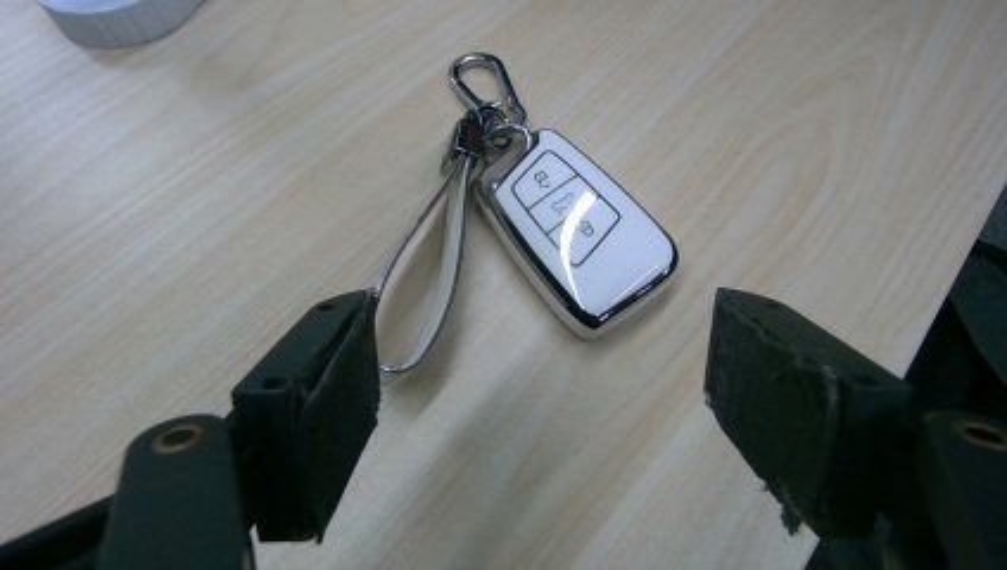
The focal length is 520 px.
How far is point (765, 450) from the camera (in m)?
0.080
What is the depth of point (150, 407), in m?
0.145
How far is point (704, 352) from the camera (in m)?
0.153
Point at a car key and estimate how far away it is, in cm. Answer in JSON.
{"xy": [590, 245], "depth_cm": 15.1}
